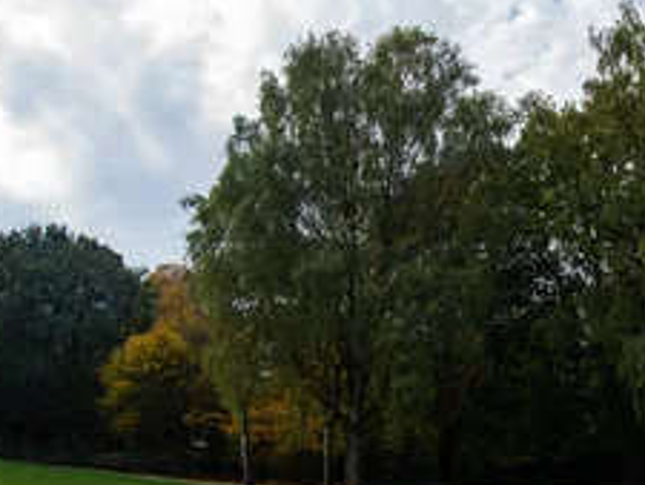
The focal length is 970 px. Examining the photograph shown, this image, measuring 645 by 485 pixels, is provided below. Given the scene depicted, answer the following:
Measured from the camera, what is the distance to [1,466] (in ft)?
185

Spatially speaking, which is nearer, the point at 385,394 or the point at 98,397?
the point at 385,394

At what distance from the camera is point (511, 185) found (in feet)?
117

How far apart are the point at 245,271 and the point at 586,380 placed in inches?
536

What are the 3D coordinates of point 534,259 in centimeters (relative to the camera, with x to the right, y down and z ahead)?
(882, 76, 4006)

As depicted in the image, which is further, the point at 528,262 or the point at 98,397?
the point at 98,397

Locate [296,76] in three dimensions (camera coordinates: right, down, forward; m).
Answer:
(-0.87, -5.97, 35.45)

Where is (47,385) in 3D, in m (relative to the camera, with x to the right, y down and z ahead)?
(-18.32, 9.65, 73.04)

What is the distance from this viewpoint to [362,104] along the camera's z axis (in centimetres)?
3471

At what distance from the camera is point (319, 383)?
35.8 metres

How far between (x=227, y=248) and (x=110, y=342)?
4269 centimetres

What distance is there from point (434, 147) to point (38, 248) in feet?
170

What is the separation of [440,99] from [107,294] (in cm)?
4882

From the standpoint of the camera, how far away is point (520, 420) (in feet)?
132

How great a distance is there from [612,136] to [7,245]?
5762cm

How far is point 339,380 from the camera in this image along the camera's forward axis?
3640cm

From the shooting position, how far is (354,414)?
35.4 metres

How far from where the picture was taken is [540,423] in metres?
40.1

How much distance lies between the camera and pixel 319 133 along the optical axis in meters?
34.7

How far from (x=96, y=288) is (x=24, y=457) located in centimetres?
1362

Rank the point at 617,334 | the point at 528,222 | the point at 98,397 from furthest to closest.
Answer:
the point at 98,397, the point at 528,222, the point at 617,334

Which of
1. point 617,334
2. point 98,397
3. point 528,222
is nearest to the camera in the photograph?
point 617,334
